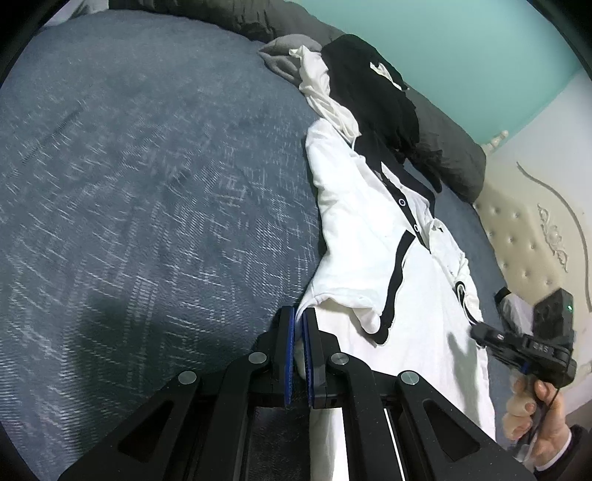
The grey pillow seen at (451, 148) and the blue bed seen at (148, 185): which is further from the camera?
grey pillow
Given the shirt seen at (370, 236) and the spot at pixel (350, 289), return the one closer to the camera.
spot at pixel (350, 289)
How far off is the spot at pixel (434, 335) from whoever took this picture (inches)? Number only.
7.8
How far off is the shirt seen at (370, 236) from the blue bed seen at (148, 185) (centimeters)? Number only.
16.1
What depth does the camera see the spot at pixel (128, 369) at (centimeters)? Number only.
6.3
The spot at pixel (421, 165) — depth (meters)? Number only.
0.645
